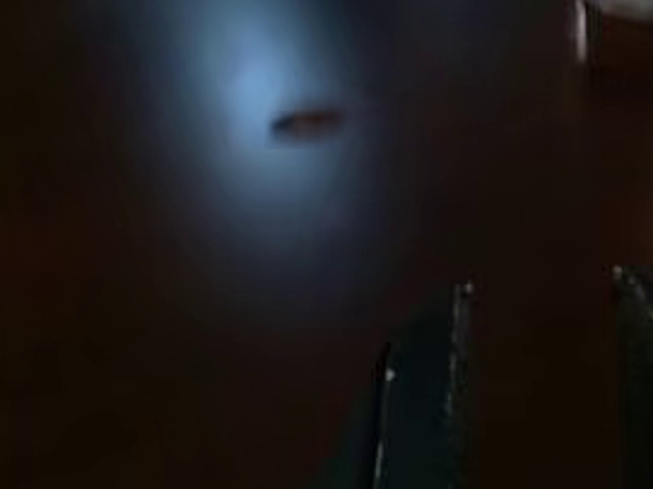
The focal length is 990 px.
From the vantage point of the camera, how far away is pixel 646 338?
9.1cm

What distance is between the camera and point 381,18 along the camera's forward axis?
1.370 ft

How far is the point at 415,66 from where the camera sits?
0.386 meters

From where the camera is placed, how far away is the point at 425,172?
33.6 centimetres

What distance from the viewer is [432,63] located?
0.384m

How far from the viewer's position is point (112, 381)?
0.957 feet

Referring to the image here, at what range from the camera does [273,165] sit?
0.354 m

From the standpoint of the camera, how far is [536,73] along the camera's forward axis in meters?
0.369

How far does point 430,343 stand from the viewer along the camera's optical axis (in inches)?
3.68

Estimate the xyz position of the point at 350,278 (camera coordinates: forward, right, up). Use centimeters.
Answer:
(30.5, 0.8, -0.9)
